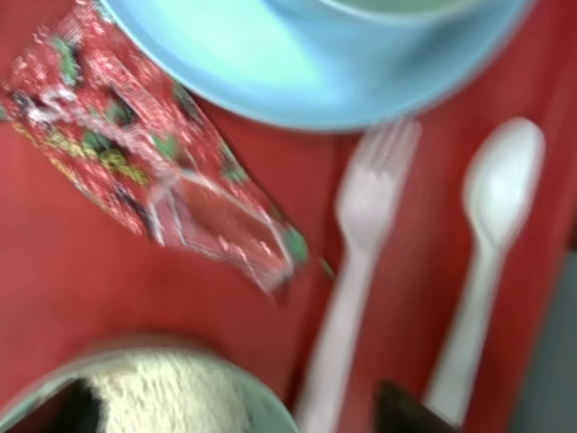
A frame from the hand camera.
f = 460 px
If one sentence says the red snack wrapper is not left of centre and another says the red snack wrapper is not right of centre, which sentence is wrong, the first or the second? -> the first
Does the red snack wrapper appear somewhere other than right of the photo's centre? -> yes
